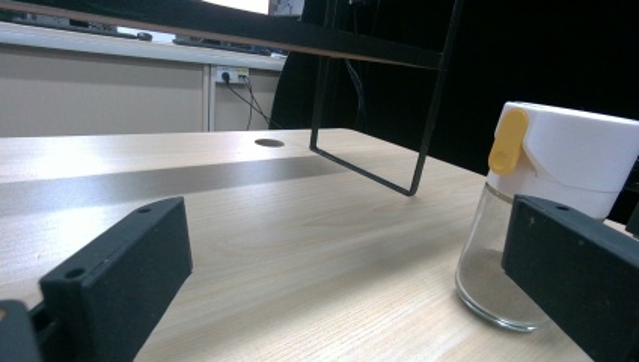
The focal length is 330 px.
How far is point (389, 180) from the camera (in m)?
0.506
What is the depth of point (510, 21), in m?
1.029
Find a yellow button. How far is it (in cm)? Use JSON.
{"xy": [513, 124], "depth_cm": 17.9}
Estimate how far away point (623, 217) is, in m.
0.887
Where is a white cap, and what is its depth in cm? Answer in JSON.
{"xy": [562, 159], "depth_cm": 17.1}
